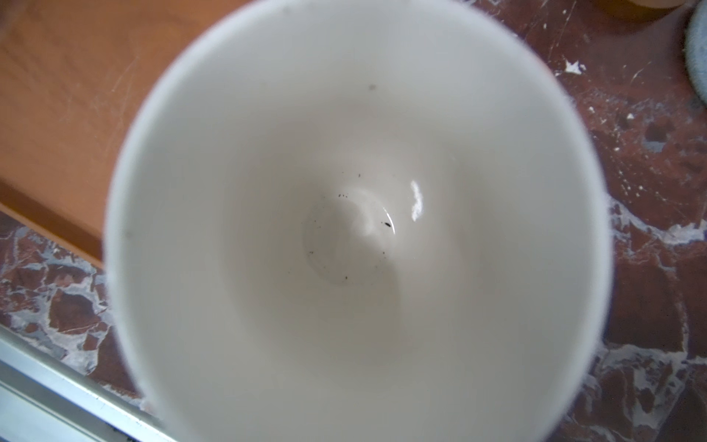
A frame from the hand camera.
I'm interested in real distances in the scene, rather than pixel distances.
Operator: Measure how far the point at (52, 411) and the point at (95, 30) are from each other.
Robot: about 198mm
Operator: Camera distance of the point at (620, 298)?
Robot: about 166mm
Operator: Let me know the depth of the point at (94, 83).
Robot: about 140mm
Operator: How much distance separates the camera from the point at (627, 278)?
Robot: about 167mm
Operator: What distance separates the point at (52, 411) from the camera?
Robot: about 132mm
